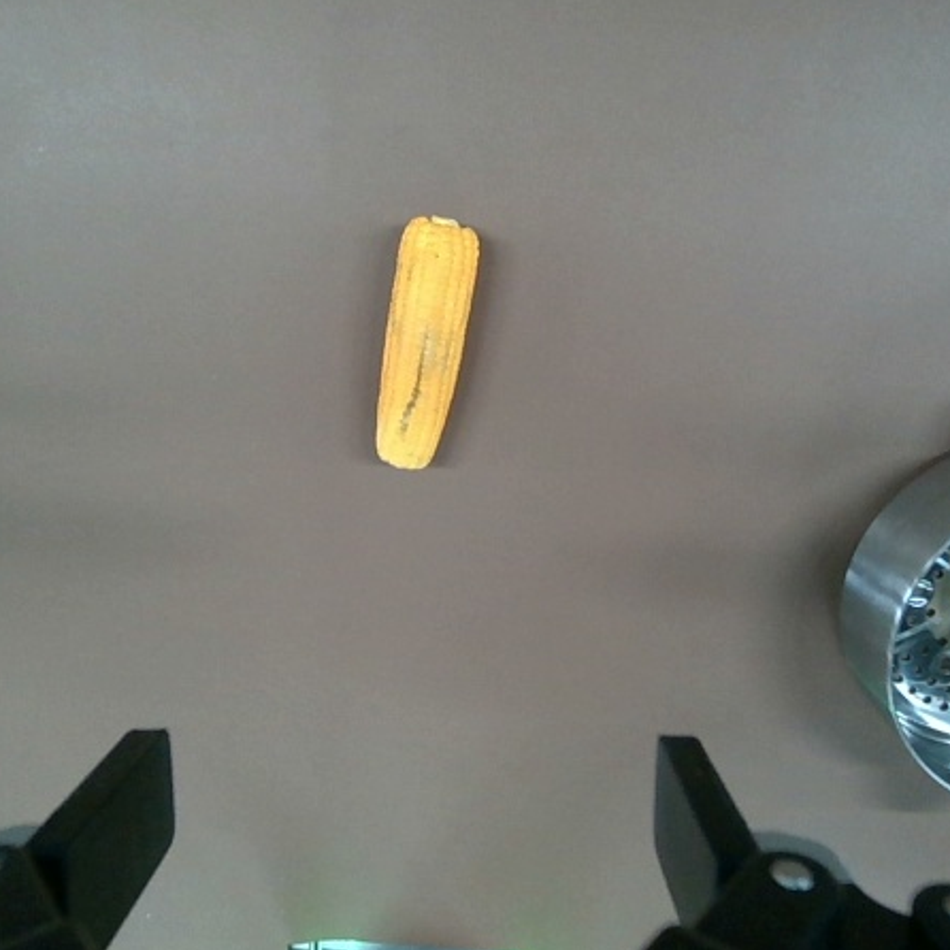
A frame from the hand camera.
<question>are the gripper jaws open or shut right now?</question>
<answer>open</answer>
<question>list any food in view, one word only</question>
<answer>corn</answer>
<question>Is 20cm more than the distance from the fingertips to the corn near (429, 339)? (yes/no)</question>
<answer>no</answer>
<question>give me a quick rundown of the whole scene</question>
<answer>A yellow ear of corn lies on a plain grey-brown surface, with a shiny metal round container with small holes inside partly cut off at the right edge. Two black gripper fingers show at the bottom corners, and a thin teal edge of something peeks in at the bottom.</answer>
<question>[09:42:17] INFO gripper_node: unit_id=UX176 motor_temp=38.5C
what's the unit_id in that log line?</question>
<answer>UX176</answer>
